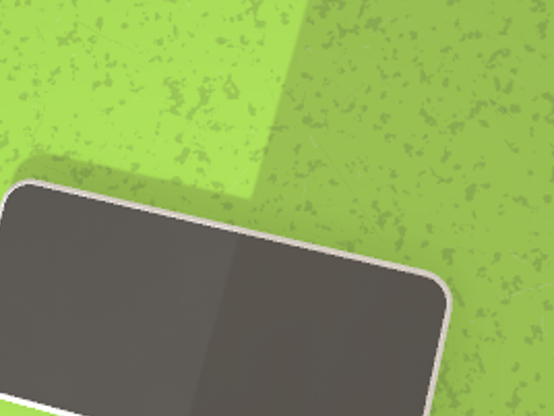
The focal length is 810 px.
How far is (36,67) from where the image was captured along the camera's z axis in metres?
0.270

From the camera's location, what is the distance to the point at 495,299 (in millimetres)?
257

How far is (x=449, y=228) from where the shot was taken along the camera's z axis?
0.856ft

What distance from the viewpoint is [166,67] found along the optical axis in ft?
0.885

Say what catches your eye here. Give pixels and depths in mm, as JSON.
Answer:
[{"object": "phone", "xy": [209, 338], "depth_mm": 248}]
